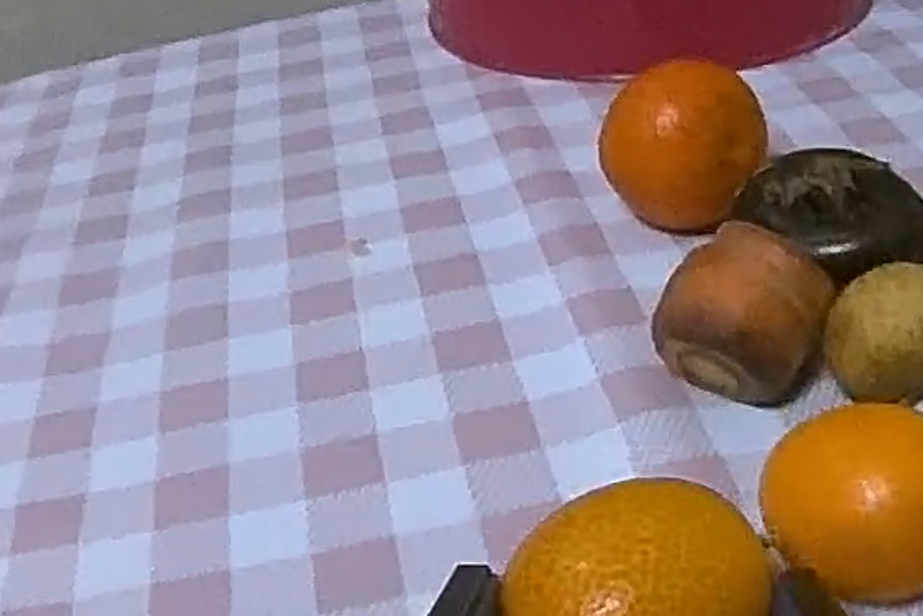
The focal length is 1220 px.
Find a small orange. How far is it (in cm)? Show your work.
Position in the image: (680, 147)
Endpoints: (632, 209), (731, 70)
Apparent size = √((731 - 632)² + (209 - 70)²) = 171 px
Actual size ≈ 3.9 cm
Distance = focal length × actual size / apparent size = 1220 × 3.9 / 171 = 27.8 cm
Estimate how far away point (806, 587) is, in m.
0.14
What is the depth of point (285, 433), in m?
0.23
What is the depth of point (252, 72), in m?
0.40
